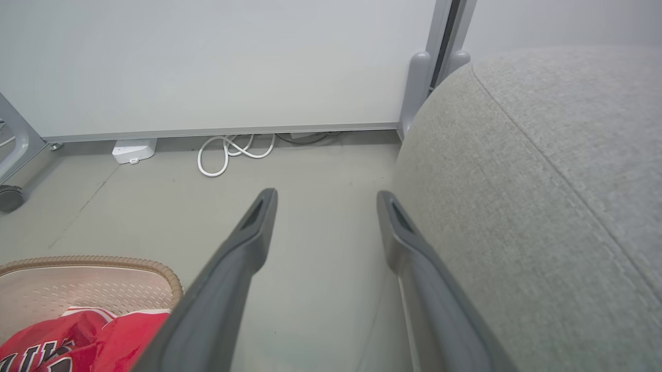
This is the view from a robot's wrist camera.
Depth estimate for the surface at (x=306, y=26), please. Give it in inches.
17.9 inches
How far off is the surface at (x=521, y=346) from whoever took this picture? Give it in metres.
0.111 metres
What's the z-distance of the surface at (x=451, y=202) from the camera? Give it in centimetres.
18.3 centimetres
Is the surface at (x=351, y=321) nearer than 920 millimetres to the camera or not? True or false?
True
